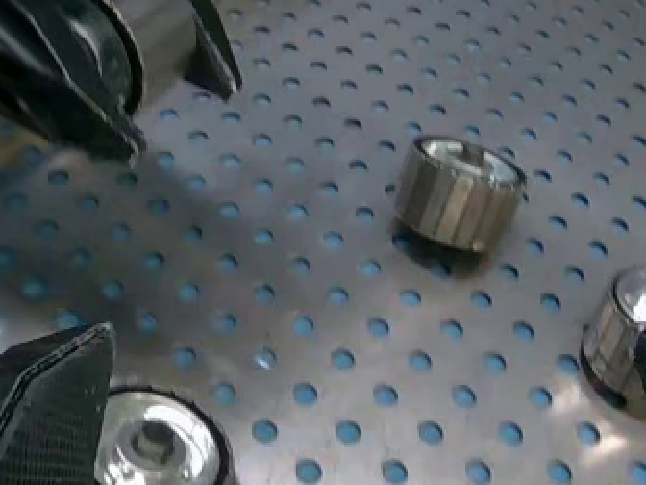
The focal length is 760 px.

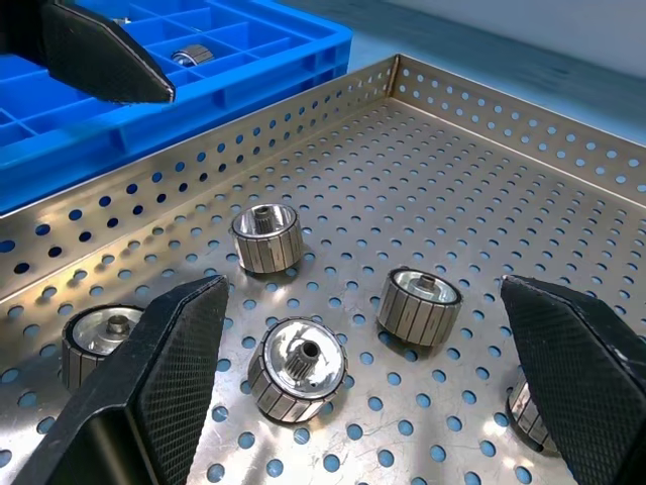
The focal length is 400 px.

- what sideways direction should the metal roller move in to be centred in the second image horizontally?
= left
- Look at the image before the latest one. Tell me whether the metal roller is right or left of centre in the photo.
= right
